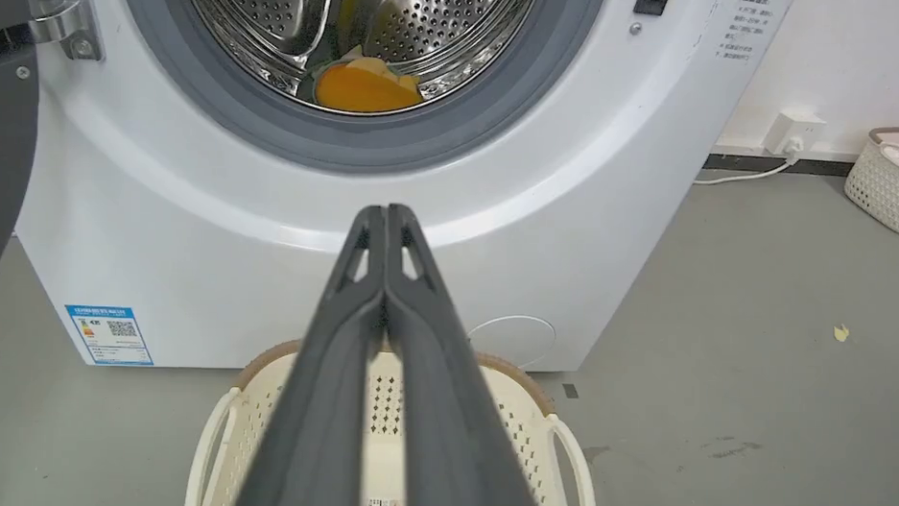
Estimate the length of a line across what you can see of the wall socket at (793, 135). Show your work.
Physical size ≈ 10.8 cm
Opposite edges: (781, 155), (808, 111)
Size in pixels = √((808 − 781)² + (155 − 111)²) = 52 px
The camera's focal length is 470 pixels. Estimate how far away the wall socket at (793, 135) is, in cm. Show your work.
Depth = focal length × physical size / size in pixels = 470 × 10.8 / 52 = 97.6 cm
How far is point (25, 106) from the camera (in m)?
0.29
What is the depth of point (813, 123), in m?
0.99
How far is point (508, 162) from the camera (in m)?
0.41
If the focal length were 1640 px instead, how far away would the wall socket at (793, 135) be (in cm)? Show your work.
Depth = focal length × physical size / size in pixels = 1640 × 10.8 / 52 = 340.6 cm
